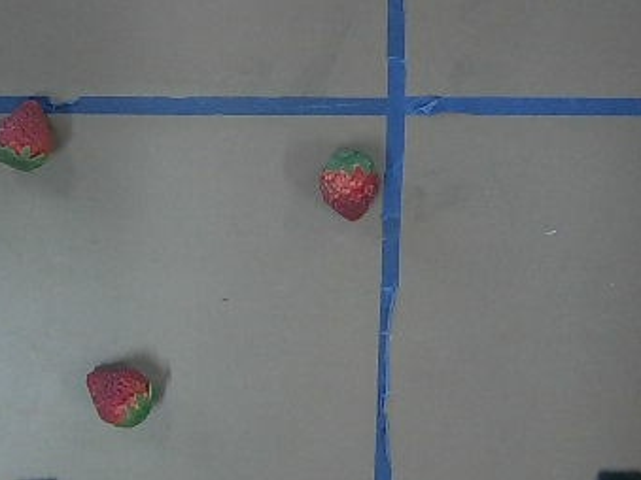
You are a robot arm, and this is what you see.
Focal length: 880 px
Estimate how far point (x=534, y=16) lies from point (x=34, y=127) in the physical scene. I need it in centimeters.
27.1
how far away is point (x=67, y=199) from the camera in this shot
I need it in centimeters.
47.4
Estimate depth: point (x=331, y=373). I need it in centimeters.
50.3
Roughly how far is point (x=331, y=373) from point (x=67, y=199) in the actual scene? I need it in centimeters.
17.7
